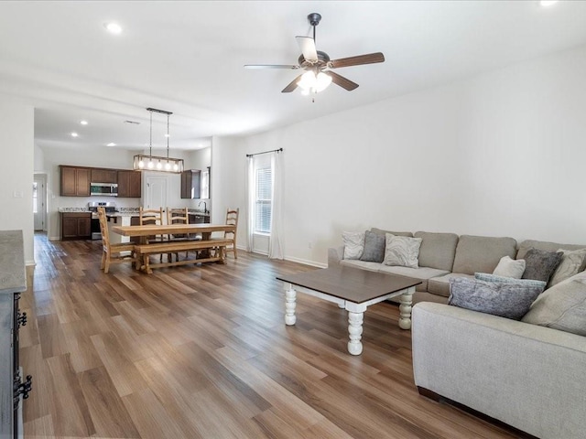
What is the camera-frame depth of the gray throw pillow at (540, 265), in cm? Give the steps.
Edges: (523, 257), (560, 262)
Physical size across the line of sight: about 33.9 cm
Apparent size = sqrt((560 - 523)^2 + (262 - 257)^2) = 37 px
Focal length: about 320 px
Distance from the camera = focal length * physical size / apparent size = 320 * 33.9 / 37 = 293.2 cm
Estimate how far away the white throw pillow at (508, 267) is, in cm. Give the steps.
Edges: (494, 268), (525, 268)
Physical size across the line of sight: about 28.9 cm
Apparent size = 525 - 494 = 31 px
Distance from the camera = focal length * physical size / apparent size = 320 * 28.9 / 31 = 298.3 cm
